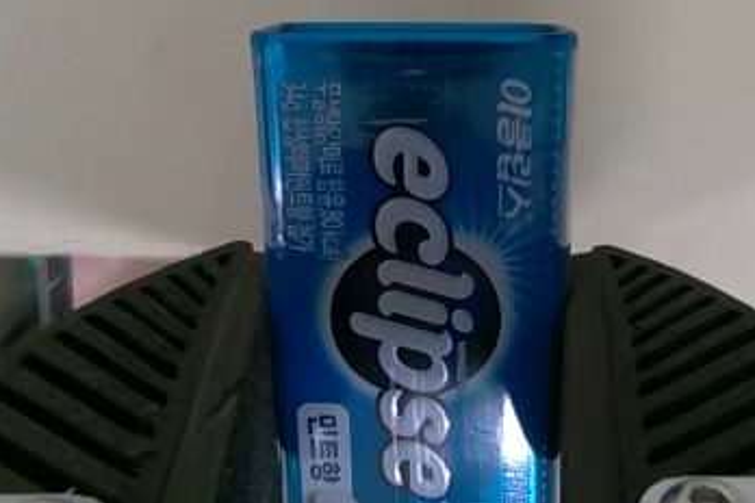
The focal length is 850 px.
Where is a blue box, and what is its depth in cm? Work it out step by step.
Pixel: (415, 137)
Edge pixels: (270, 307), (560, 307)
Size in the image = 560 − 270 = 290 px
Actual size ≈ 3.7 cm
Distance = focal length × actual size ÷ size in the image = 850 × 3.7 ÷ 290 = 10.8 cm
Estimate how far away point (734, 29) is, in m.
0.143
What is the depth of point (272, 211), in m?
0.107
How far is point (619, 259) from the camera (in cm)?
12.1
